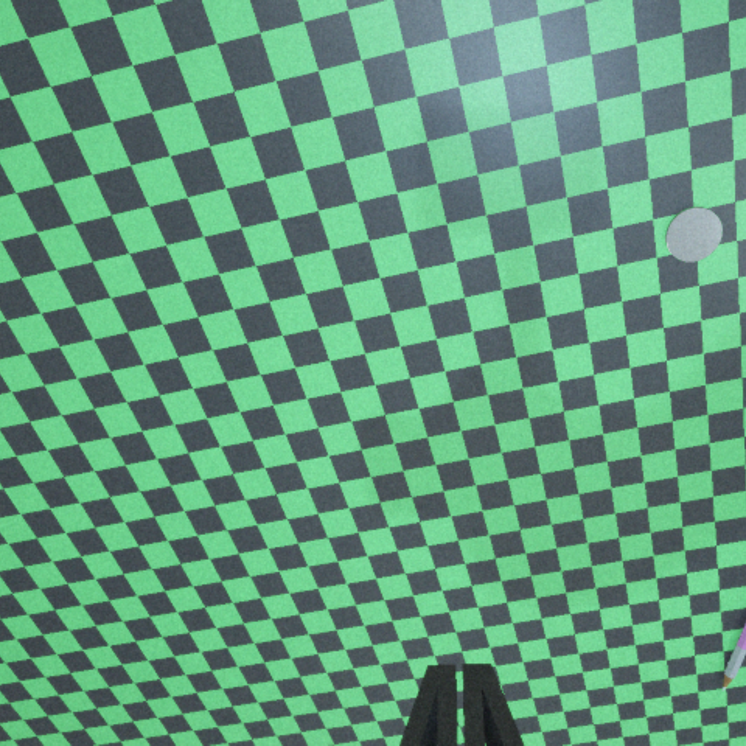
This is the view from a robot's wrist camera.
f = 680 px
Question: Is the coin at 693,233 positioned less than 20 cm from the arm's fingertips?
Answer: No.

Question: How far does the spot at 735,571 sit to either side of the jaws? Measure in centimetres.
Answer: Right 16.4 cm.

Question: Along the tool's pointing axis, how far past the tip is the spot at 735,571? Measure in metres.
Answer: 0.214 m.

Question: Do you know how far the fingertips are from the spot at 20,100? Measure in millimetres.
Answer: 293 mm.

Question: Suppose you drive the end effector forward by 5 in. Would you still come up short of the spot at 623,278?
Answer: Yes.

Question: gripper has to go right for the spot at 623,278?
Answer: Yes.

